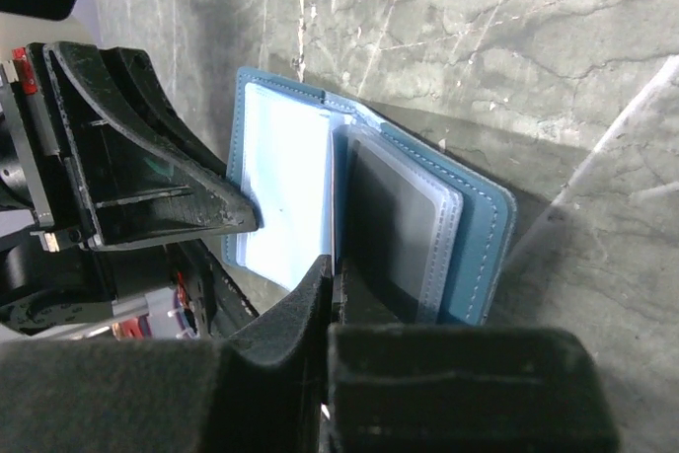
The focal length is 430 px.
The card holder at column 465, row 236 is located 5.4 centimeters from the end effector's fingertips.
